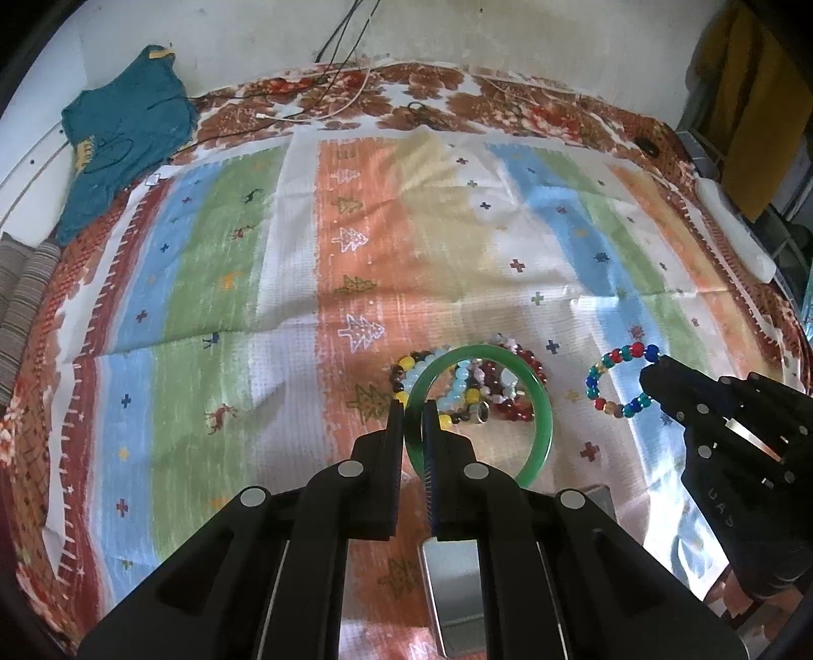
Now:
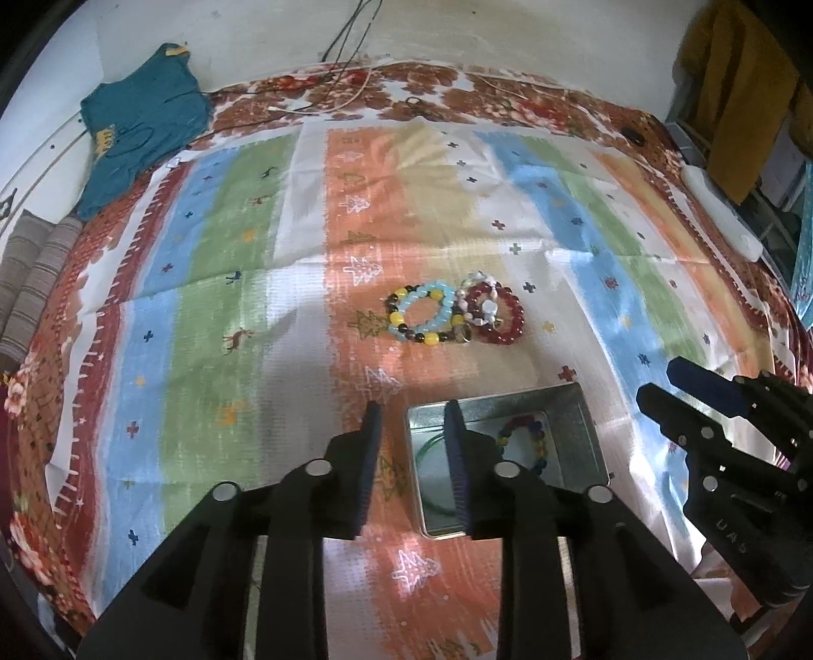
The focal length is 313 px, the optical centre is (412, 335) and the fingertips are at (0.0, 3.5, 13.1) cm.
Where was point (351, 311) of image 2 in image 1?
[350, 386]
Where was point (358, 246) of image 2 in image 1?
[355, 301]
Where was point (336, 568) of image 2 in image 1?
[347, 658]
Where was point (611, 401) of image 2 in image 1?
[632, 479]
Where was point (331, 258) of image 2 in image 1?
[323, 317]
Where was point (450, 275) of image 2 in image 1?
[464, 336]
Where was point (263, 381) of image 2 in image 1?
[253, 476]
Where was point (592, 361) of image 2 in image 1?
[616, 433]
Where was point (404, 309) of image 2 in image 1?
[411, 384]
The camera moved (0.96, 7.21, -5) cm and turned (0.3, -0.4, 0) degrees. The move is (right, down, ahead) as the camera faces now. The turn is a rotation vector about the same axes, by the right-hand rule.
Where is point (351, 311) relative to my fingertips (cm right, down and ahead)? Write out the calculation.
Match in image 1: (350, 386)
Lens distortion: small
Corrected for the turn = (350, 386) rotated by (-0.3, 0.4, 0) degrees = (352, 388)
Shift in y = 388 - 311 = 77 px
Pixels from centre = 388 - 335 = 53 px
Depth = (focal length × move down - pixels from centre × move ahead) / shift = (313 × 7.21 - 53 × (-5)) / 77 = (2256.73 - (-265)) / 77 = 2521.73 / 77 = 32.7 cm
Right of the camera = (x - centre x) × depth / focal length = (351 - 412) × 32.7 / 313 = -6.4 cm
Down from the camera = (y - centre y) × depth / focal length = (311 - 335) × 32.7 / 313 = -2.5 cm
Offset = (right, down, depth) - fingertips = (-6.4, -2.5, 32.7) - (0.0, 3.5, 13.1) = (-6.4, -6.0, 19.6) cm
Is that point where the fingertips would close? no
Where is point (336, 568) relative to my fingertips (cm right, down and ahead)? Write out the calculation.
Match in image 1: (347, 658)
Lens distortion: too large to triangulate
Depth by eye ≈ 18.2 cm
Right of the camera ≈ -5.7 cm
Down from the camera ≈ 17.6 cm
Offset = (right, down, depth) - fingertips = (-5.7, 17.6, 18.2) - (0.0, 3.5, 13.1) = (-5.7, 14.1, 5.1) cm
Is that point where the fingertips would close? no
